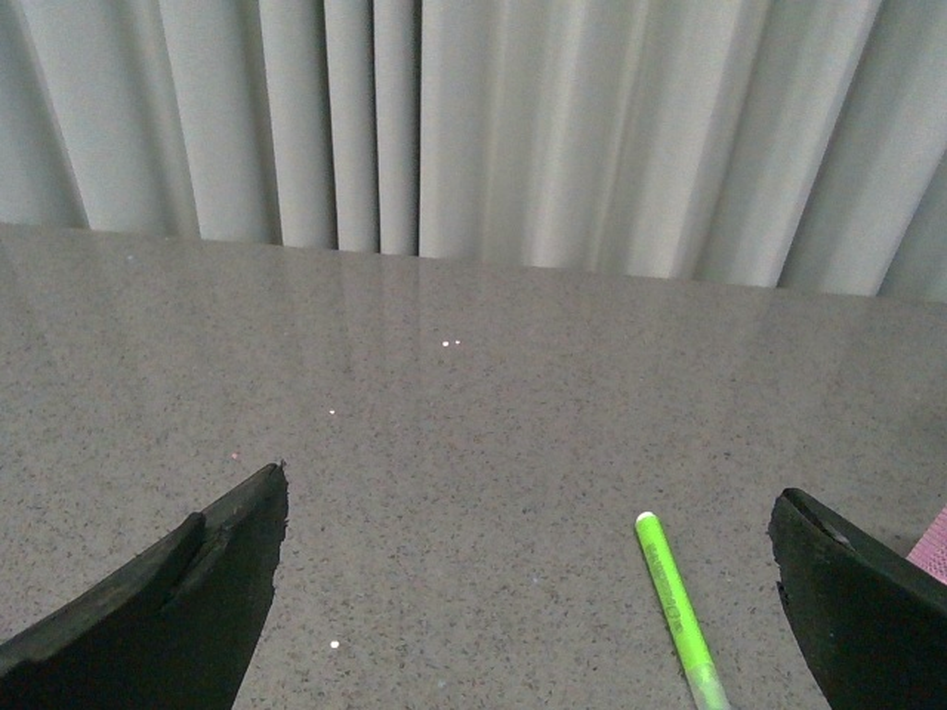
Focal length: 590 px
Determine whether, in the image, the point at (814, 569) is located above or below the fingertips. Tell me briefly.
In the image, the point at (814, 569) is below the fingertips.
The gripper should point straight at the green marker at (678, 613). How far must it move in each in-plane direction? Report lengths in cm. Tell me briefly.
10.2 centimeters right and 20.4 centimeters down, roughly.
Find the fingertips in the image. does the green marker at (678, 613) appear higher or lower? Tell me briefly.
The green marker at (678, 613) is lower in the image.
